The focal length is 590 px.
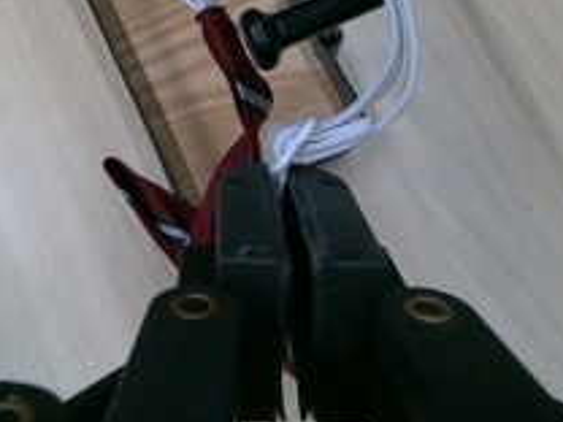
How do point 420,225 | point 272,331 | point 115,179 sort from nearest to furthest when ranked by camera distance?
point 272,331 → point 115,179 → point 420,225

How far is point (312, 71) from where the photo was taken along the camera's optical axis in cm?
30.6

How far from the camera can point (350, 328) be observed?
78 millimetres

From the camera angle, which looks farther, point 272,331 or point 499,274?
point 499,274

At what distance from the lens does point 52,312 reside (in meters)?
0.297

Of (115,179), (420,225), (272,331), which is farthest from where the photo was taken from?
(420,225)

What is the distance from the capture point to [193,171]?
29.9 cm

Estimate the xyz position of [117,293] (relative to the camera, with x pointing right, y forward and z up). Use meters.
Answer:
(-0.085, 0.300, -0.042)

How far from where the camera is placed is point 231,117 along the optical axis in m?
0.302

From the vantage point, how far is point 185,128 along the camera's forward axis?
0.300m

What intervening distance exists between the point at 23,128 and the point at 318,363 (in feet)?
0.905

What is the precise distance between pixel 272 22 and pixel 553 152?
248mm

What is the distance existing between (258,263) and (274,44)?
0.059 m

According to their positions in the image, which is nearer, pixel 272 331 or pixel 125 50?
pixel 272 331

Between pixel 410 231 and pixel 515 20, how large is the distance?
13.0 centimetres

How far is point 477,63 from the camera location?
0.323 m

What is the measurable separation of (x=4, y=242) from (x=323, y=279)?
26.8 cm

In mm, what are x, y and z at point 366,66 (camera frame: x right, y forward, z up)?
(45, 319, 78)

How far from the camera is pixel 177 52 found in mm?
304

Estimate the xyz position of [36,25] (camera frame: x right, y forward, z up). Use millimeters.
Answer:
(-137, 310, 104)

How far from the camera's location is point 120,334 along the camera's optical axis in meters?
0.298

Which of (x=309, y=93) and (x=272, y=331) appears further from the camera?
(x=309, y=93)
